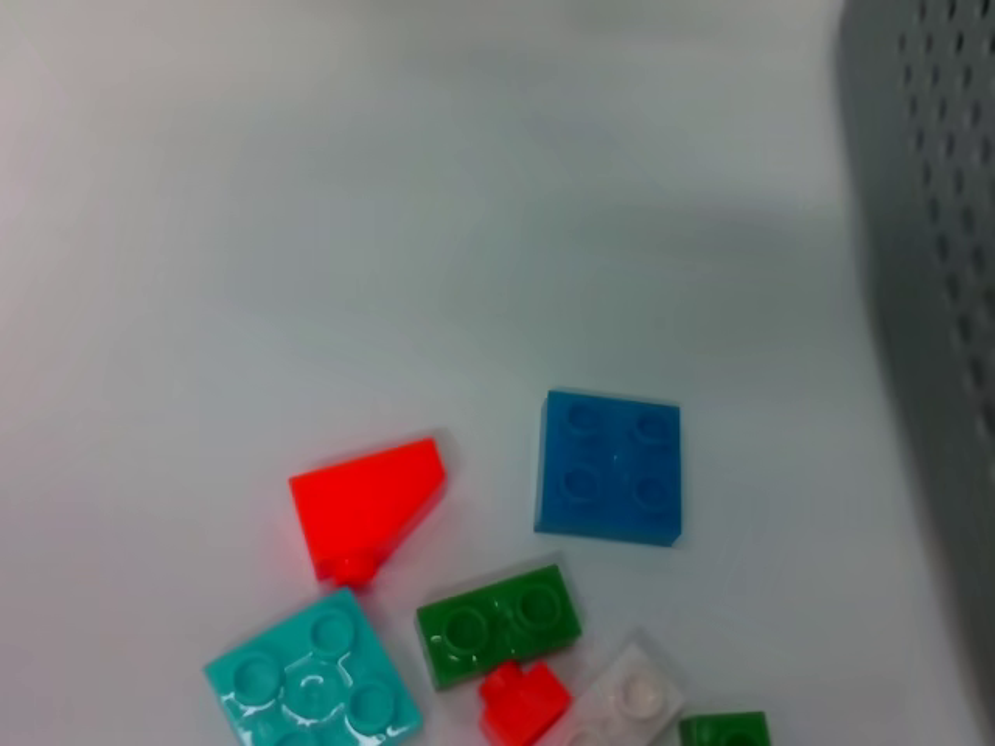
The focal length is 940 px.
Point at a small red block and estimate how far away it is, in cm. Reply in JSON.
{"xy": [364, 504], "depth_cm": 19.0}
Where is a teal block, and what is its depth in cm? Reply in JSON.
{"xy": [316, 683], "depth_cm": 17.9}
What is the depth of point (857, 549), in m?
0.212
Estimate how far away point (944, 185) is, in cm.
20.2
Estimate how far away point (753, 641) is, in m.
0.200
